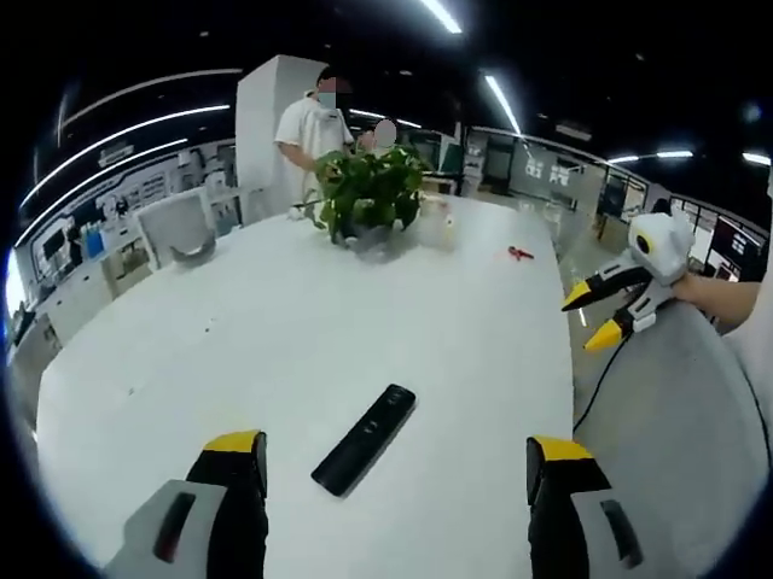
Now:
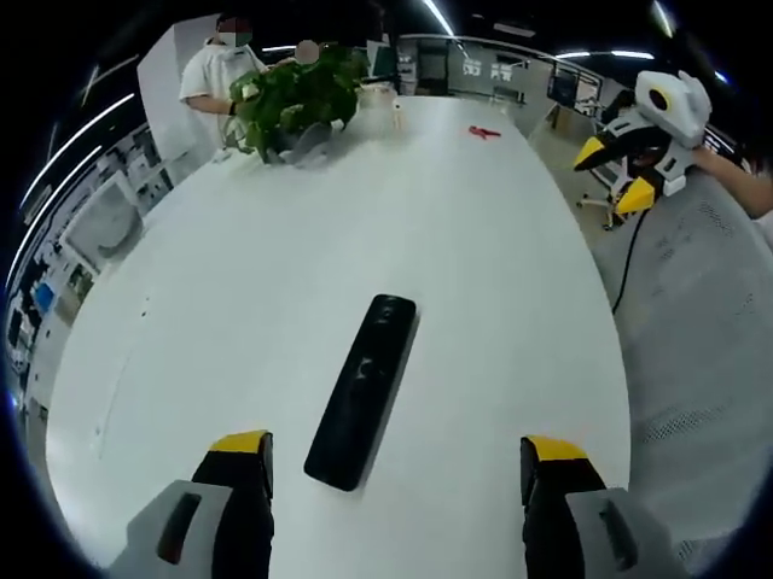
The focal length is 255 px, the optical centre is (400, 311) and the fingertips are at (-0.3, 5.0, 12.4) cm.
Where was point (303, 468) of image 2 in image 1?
[311, 475]
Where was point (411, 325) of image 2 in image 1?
[408, 409]
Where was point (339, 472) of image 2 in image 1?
[335, 483]
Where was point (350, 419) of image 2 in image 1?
[352, 454]
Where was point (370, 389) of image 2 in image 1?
[369, 443]
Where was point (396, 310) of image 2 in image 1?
[401, 397]
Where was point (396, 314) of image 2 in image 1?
[401, 399]
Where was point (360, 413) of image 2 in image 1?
[358, 453]
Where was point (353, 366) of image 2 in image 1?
[362, 424]
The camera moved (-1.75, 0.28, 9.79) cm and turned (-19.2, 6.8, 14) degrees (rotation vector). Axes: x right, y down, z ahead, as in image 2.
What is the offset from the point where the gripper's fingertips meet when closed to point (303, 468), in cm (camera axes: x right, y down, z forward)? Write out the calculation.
Same point in image 1: (311, 475)
Lens distortion: too large to triangulate
Depth by eye ≈ 13.5 cm
Right of the camera ≈ -6.3 cm
Down from the camera ≈ 10.2 cm
From the fingertips = (right, down, depth) − fingertips = (-6.3, 10.2, 13.5) − (-0.3, 5.0, 12.4) = (-6.0, 5.2, 1.1) cm
Between the fingers? no
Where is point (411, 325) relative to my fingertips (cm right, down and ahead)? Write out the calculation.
Same point in image 1: (408, 409)
Lens distortion: too large to triangulate
Depth by eye ≈ 20.0 cm
Right of the camera = (x − centre x) × depth ÷ focal length = (411 − 400) × 20.0 ÷ 255 = 0.9 cm
Down from the camera = (y − centre y) × depth ÷ focal length = (325 − 311) × 20.0 ÷ 255 = 1.1 cm
From the fingertips = (right, down, depth) − fingertips = (0.9, 1.1, 20.0) − (-0.3, 5.0, 12.4) = (1.2, -3.9, 7.6) cm
Between the fingers? no
